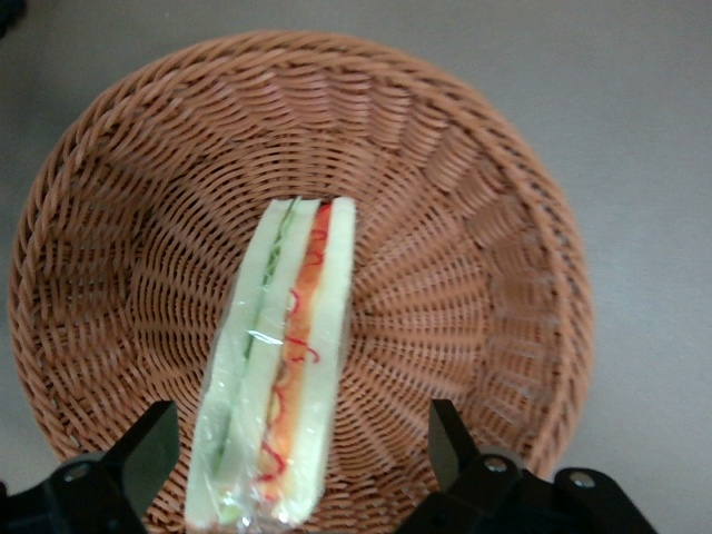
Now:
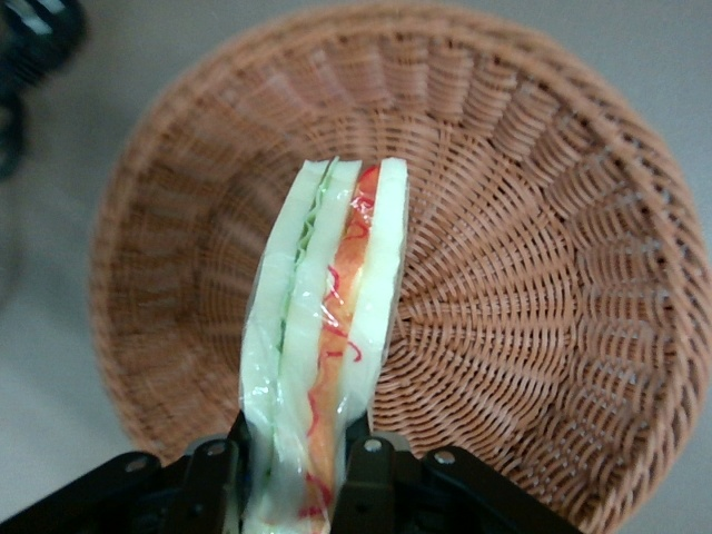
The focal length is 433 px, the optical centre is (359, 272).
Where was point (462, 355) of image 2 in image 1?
[382, 364]
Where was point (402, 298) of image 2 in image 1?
hidden
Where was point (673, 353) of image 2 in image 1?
[558, 373]
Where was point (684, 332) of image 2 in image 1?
[568, 355]
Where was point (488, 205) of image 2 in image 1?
[416, 228]
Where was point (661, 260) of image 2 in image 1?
[554, 293]
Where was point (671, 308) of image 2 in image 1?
[559, 334]
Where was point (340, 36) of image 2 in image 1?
[290, 63]
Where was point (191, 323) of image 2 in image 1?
[119, 318]
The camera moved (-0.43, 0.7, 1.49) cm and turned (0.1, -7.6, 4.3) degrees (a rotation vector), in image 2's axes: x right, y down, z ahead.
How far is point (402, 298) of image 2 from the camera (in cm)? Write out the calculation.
Match in image 1: hidden, so can't triangulate
Estimated depth ≈ 23.8 cm
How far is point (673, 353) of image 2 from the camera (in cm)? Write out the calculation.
Match in image 1: (558, 373)
Lens distortion: small
Without the rotation = (558, 373) rotated by (-0.1, 7.6, -4.3) degrees = (640, 363)
Parallax in x = 640 - 673 = -33 px
Pixels from centre = 640 - 359 = 281 px
Depth = (focal length × move right - pixels from centre × move ahead) / parallax = (433 × (-0.43) - 281 × 1.49) / (-33) = (-186.19 - 418.69) / (-33) = -604.88 / (-33) = 18.3 cm
